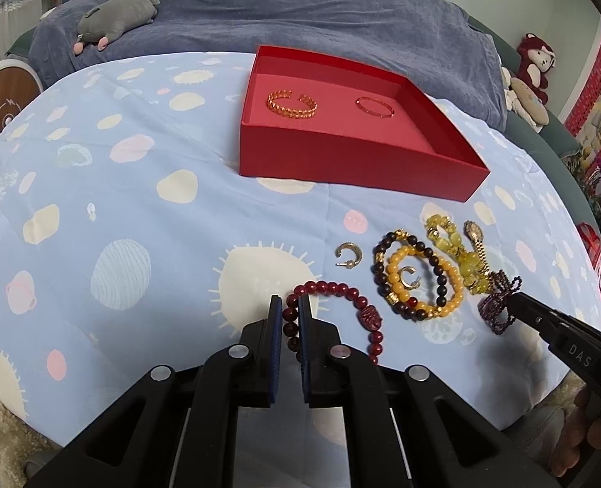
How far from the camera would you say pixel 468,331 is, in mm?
156 mm
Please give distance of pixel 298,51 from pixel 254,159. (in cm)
24.6 cm
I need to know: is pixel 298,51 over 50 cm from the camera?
no
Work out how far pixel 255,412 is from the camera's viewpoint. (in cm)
10.9 cm
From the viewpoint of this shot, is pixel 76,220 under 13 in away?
yes
